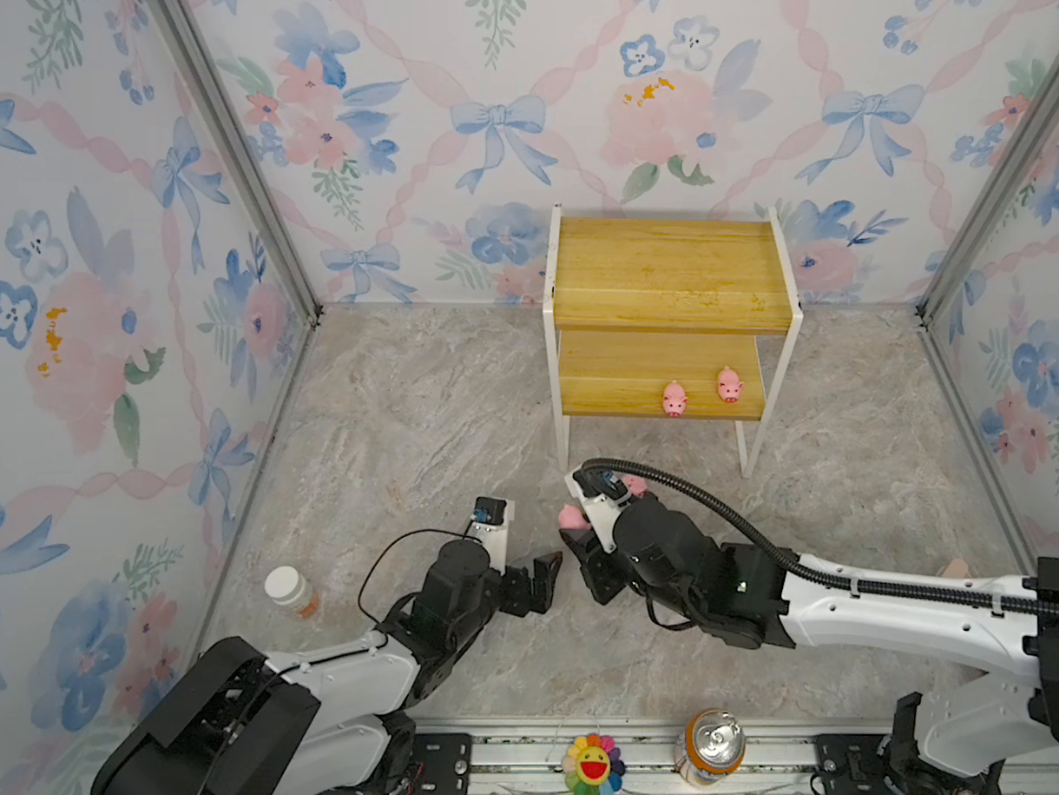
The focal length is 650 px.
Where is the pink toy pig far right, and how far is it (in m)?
(730, 382), 0.884 m
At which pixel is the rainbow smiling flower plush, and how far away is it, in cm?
(595, 766), 75.3 cm
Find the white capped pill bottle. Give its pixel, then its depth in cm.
(286, 585), 81.9 cm
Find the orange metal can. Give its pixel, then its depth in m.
(712, 748), 0.673 m
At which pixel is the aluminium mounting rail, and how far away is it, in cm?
(542, 790), 74.7 cm
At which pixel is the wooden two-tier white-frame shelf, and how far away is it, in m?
(652, 318), 0.759 m
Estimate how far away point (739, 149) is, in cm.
101.1
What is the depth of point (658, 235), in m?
0.849
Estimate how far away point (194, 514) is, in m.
0.919
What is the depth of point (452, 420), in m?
1.067
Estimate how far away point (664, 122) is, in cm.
97.9
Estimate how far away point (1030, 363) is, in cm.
99.1
